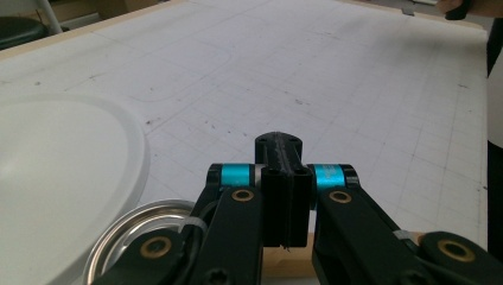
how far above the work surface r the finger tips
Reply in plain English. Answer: To bring its tips level with the work surface, the hand must descend 6.6cm.
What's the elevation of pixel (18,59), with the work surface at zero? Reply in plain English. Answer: Pixel (18,59) is 0.0cm above the work surface.
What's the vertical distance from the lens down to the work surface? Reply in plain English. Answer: The camera is 14.7cm above the work surface.
